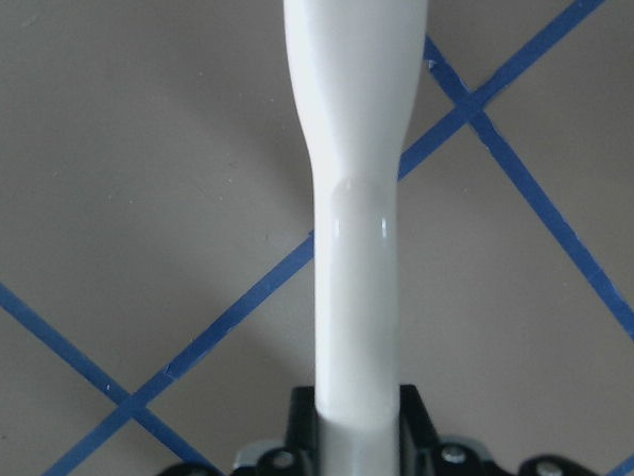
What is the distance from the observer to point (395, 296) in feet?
0.446

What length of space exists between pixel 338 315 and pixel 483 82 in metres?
0.164

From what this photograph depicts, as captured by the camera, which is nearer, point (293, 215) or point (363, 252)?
point (363, 252)

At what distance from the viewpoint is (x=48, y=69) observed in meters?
0.225

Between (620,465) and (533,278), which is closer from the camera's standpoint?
(533,278)

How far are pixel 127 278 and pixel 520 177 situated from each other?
8.24 inches

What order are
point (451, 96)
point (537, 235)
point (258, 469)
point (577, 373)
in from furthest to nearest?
point (577, 373) → point (537, 235) → point (451, 96) → point (258, 469)

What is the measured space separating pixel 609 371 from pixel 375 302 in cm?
22.9

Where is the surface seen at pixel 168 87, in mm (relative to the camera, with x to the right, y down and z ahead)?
(-70, -71, 231)

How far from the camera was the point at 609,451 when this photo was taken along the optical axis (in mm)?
301

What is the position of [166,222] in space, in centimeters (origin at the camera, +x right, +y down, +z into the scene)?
(-7.6, -0.8, 24.7)

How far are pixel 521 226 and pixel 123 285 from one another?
0.692 ft

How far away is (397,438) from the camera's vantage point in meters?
0.138

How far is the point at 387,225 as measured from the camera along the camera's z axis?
0.133m

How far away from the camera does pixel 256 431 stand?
0.920ft

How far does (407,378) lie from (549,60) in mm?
184

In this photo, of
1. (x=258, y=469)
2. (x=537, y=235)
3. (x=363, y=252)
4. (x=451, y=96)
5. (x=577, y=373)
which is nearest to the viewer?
(x=258, y=469)

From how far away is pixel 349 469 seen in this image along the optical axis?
5.15 inches

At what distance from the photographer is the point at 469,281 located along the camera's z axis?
0.874ft

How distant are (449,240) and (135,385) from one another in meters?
0.187

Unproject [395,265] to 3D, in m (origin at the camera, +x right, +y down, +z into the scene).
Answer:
(0.022, 0.008, 0.136)

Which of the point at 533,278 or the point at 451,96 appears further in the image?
the point at 533,278

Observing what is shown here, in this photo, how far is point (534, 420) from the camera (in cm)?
29.2
